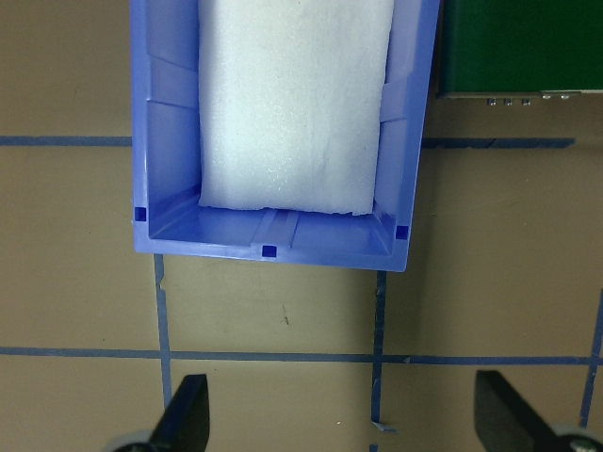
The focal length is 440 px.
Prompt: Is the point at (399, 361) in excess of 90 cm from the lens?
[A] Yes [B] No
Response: B

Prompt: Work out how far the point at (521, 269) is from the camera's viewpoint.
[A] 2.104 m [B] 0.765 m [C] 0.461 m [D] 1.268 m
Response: C

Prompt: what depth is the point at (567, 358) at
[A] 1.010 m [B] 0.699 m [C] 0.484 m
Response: C

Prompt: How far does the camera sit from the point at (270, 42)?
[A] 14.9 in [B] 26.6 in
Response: A

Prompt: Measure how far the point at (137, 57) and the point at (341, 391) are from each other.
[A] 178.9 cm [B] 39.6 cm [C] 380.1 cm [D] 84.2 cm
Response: B

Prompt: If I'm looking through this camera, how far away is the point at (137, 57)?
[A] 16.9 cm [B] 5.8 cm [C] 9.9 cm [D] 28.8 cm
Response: D

